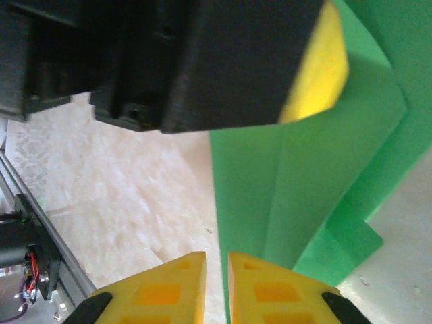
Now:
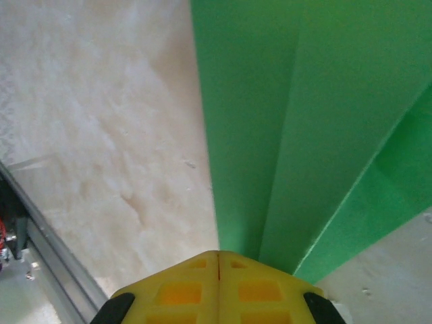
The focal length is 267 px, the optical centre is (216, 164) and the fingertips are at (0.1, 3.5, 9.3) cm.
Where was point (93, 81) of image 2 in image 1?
[135, 158]
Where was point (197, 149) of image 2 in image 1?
[213, 219]
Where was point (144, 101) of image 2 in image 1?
[175, 179]
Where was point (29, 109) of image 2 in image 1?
[76, 169]
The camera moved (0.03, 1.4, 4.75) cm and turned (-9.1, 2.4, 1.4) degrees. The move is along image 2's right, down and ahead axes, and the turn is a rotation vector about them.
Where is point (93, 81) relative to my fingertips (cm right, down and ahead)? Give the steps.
In image 1: (135, 158)
Lens distortion: small
Without the rotation = (135, 158) rotated by (9.1, -2.4, -1.4) degrees = (121, 117)
Disparity in y = 117 - 81 = 36 px
Pixels from centre = 117 - 164 = -47 px
Depth = (focal length · move down - pixels from centre · move ahead) / disparity = (267 · 1.4 - (-47) · 4.75) / 36 = (373.8 - (-223.25)) / 36 = 597.05 / 36 = 16.6 cm
Right of the camera = (x - centre x) · depth / focal length = (93 - 216) · 16.6 / 267 = -7.6 cm
Down from the camera = (y - centre y) · depth / focal length = (81 - 164) · 16.6 / 267 = -5.2 cm
From the fingertips = (right, down, depth) - fingertips = (-7.6, -5.2, 16.6) - (0.1, 3.5, 9.3) = (-7.7, -8.7, 7.3) cm
Between the fingers? no
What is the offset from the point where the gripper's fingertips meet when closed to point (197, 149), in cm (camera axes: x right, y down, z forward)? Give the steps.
In image 1: (213, 219)
Lens distortion: small
Without the rotation = (213, 219) rotated by (9.1, -2.4, -1.4) degrees = (203, 176)
Disparity in y = 176 - 149 = 27 px
Pixels from centre = 176 - 164 = 12 px
Depth = (focal length · move down - pixels from centre · move ahead) / disparity = (267 · 1.4 - 12 · 4.75) / 27 = (373.8 - 57) / 27 = 316.8 / 27 = 11.7 cm
Right of the camera = (x - centre x) · depth / focal length = (197 - 216) · 11.7 / 267 = -0.8 cm
Down from the camera = (y - centre y) · depth / focal length = (149 - 164) · 11.7 / 267 = -0.7 cm
From the fingertips = (right, down, depth) - fingertips = (-0.8, -0.7, 11.7) - (0.1, 3.5, 9.3) = (-0.9, -4.2, 2.4) cm
Between the fingers? no
